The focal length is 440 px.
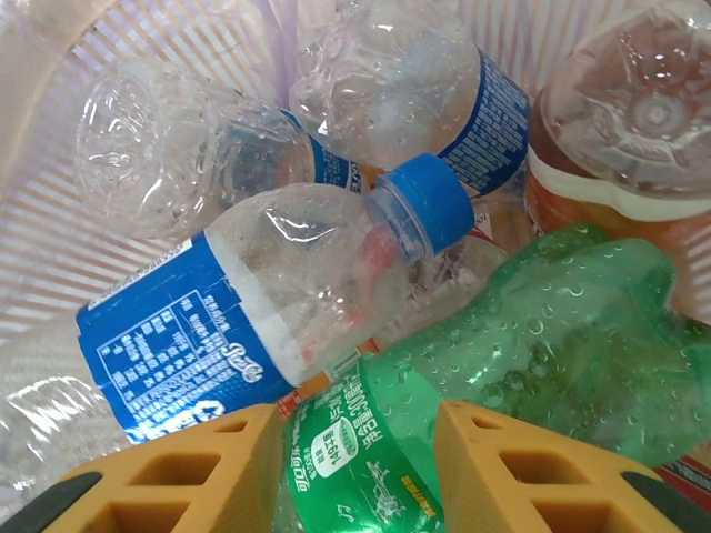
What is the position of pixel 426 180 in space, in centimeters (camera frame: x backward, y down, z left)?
(-12.6, -2.5, -2.0)

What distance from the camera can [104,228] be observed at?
7.07 inches

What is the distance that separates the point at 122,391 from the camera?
0.358 ft

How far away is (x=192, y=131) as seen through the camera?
0.493ft

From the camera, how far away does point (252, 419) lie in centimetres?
8.2

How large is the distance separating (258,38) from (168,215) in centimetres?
9.0

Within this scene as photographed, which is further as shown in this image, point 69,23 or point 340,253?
point 69,23

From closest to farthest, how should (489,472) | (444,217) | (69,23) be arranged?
(489,472), (444,217), (69,23)

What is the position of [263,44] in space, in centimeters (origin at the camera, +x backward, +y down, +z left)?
(-19.1, -9.7, 4.1)

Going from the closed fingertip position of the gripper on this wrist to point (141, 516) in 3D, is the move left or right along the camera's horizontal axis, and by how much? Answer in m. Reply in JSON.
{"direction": "left", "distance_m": 0.030}

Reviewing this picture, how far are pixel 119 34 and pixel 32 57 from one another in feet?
0.11

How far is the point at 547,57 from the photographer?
7.50 inches

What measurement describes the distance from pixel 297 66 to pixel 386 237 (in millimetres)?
113

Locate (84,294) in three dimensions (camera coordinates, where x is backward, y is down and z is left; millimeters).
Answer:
(-172, 12, 107)

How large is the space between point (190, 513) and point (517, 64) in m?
0.21

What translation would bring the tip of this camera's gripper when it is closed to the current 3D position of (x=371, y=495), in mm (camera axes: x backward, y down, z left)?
(-6, 18, -3)

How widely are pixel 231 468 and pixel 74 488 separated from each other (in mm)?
21

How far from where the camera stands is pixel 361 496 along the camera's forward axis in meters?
0.10

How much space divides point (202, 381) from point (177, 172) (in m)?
0.08

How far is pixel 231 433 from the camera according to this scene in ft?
0.25

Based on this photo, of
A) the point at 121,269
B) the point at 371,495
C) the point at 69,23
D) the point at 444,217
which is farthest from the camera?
the point at 121,269

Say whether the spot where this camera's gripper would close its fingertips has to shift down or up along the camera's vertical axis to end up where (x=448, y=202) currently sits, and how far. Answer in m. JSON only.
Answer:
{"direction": "up", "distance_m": 0.052}

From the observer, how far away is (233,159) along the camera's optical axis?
0.15m

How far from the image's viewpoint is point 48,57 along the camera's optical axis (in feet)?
0.50

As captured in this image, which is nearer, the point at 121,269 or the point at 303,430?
the point at 303,430

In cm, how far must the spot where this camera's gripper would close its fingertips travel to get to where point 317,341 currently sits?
2.7
